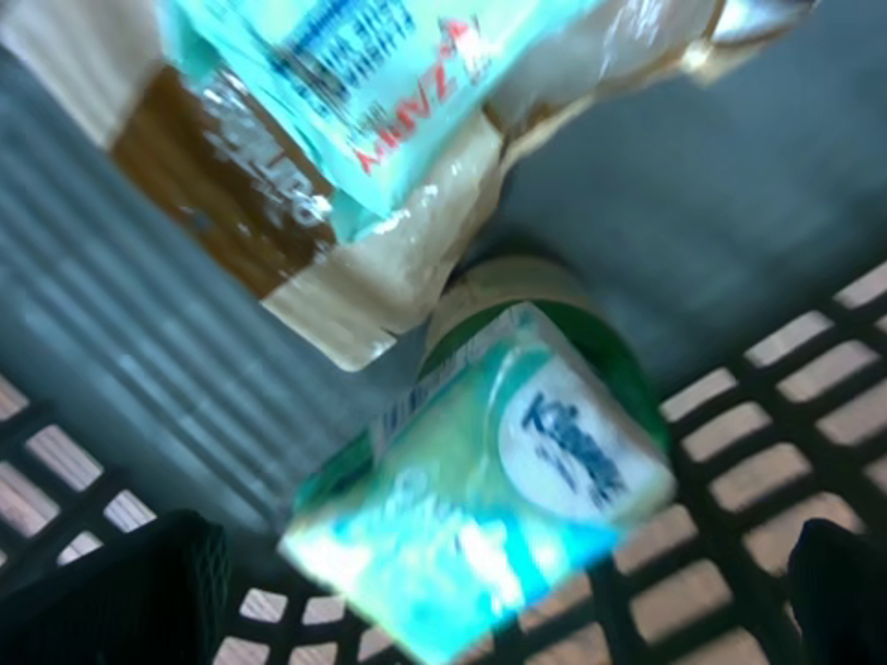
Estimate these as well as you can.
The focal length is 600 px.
> Is the fingertip distance to the blurred tissue pack located at (499, 470) shorter than 1 centimetre? True or false?
false
